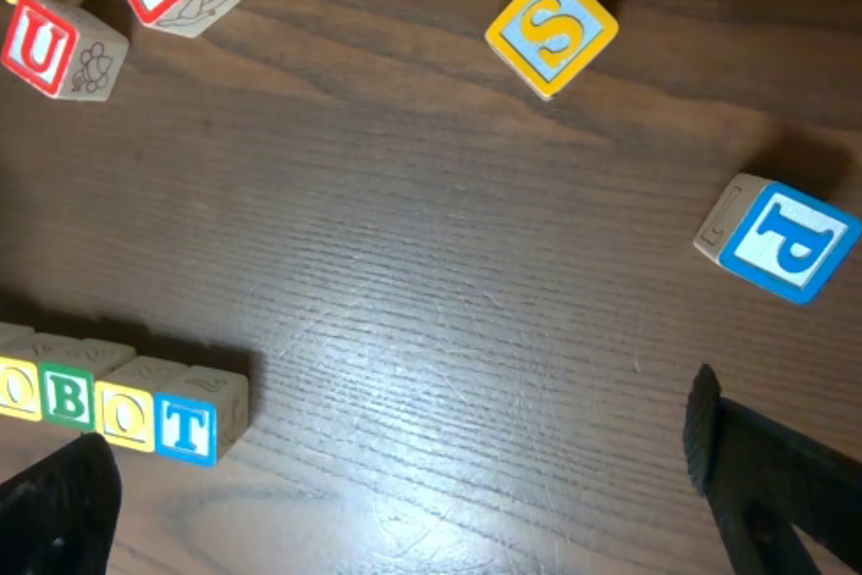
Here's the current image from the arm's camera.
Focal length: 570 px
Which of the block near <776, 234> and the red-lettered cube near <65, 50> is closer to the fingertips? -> block
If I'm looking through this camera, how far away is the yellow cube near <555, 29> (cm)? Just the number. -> 17.3
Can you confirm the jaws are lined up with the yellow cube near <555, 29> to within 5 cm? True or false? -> false
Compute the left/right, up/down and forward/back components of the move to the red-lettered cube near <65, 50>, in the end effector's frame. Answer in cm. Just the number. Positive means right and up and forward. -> [-12.3, 5.3, 15.5]
